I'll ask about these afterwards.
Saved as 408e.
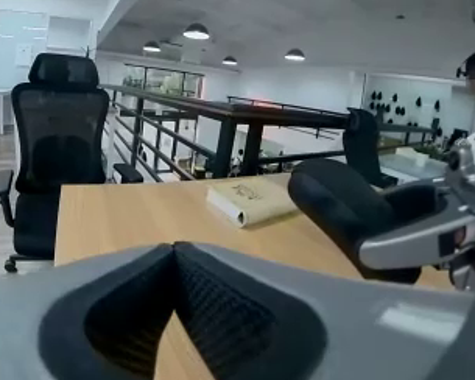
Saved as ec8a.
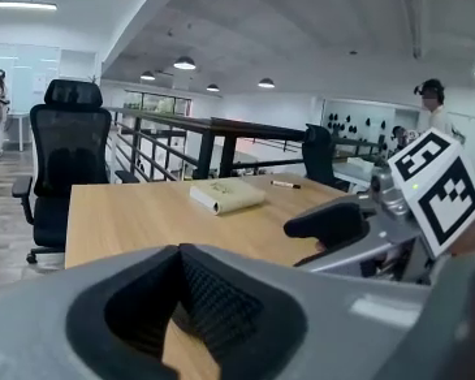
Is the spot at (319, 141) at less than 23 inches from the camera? No
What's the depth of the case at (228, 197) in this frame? 24.7 inches
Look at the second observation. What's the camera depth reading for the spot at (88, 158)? 40.0 inches
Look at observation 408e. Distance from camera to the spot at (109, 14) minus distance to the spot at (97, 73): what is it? 68.6 inches
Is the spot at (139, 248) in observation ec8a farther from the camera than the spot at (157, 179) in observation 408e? No
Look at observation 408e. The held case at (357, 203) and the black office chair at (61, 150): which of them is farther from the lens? The black office chair
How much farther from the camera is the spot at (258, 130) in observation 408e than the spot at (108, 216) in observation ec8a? 23.5 inches
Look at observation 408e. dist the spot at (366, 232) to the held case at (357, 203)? 1.0 inches
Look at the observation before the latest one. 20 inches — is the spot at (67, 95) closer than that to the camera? No
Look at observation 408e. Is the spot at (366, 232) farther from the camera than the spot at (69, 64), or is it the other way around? The spot at (69, 64)
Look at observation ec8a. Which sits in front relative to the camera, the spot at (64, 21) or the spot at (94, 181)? The spot at (94, 181)
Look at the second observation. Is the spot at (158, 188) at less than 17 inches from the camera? No
